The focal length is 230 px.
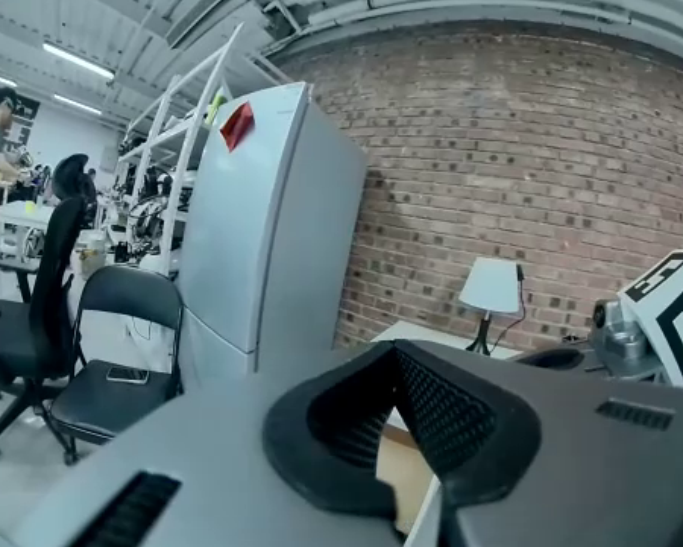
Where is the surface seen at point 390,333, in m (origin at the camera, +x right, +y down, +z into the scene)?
(0.194, 0.248, 0.922)

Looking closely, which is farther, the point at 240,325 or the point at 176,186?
the point at 176,186

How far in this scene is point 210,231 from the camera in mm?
780

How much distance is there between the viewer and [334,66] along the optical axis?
122.3 centimetres

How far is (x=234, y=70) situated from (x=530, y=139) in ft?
5.233

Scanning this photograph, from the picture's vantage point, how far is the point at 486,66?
732 millimetres

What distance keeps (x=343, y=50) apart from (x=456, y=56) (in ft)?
2.741

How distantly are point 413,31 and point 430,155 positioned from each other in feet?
3.129

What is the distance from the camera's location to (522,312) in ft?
2.559

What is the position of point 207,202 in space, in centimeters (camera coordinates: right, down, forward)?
(-50.9, -24.5, 79.5)

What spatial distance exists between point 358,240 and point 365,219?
0.114m

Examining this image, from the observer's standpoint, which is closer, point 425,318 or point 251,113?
point 251,113

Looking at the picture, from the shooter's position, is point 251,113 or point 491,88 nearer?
point 251,113

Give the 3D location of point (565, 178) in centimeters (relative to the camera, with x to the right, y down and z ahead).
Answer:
(93.2, -37.0, 63.1)

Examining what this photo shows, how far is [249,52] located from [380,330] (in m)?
1.609

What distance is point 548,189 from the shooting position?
0.678m

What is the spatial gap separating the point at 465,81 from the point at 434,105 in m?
0.220

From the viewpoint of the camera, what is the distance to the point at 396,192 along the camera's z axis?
1.042 meters

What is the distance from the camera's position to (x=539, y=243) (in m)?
0.725

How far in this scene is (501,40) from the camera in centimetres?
65.7

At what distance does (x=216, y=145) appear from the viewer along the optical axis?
0.780 m
